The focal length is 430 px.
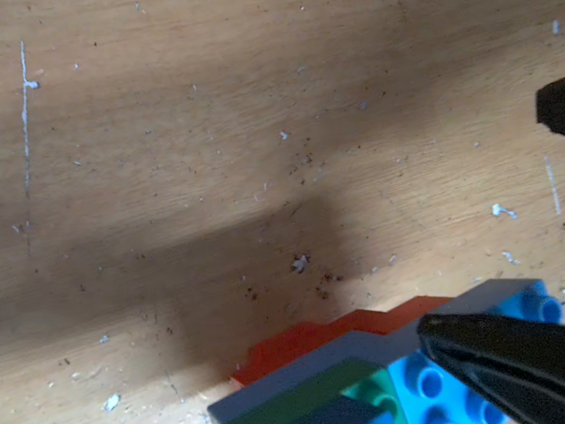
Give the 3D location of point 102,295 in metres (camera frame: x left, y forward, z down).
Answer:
(0.073, 0.162, 0.032)

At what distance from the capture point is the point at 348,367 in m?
0.131

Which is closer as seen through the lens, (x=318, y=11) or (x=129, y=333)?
(x=129, y=333)

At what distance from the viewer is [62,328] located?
0.153 metres

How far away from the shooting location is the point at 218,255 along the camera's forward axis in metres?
0.187

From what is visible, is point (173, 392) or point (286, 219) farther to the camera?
point (286, 219)

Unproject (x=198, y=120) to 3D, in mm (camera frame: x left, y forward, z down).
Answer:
(38, 189, -38)

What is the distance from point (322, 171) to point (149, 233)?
0.286ft

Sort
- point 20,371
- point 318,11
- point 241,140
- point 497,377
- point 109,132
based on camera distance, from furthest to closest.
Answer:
point 318,11, point 241,140, point 109,132, point 20,371, point 497,377

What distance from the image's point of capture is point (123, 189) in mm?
171

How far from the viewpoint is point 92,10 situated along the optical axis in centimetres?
17.3

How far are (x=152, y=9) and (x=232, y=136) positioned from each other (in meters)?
0.063

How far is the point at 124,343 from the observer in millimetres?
164

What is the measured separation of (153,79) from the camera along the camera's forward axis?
0.597 feet

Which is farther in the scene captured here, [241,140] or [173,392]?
[241,140]

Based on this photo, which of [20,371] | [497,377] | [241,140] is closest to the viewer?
[497,377]

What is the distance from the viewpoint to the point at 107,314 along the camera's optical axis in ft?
0.532

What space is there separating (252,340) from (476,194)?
14.0 centimetres

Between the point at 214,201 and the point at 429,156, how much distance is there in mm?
116

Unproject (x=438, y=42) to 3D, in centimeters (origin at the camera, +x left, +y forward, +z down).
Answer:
(-7.5, 25.4, -8.1)

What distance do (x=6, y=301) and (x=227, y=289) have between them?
92 mm

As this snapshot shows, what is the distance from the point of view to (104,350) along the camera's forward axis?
16.0 centimetres

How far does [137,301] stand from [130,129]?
68 millimetres
